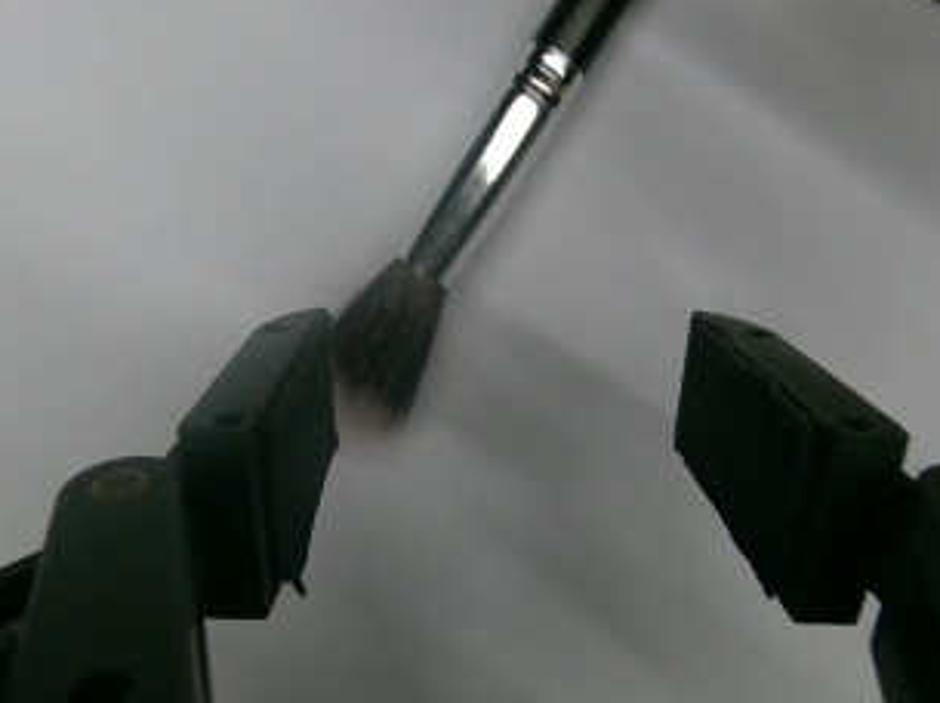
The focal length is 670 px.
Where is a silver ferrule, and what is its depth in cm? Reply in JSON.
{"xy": [497, 158], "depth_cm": 12.2}
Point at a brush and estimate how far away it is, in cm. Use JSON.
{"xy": [389, 322], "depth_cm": 12.7}
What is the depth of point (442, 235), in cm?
12.4
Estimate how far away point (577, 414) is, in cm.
13.5
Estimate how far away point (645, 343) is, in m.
0.133
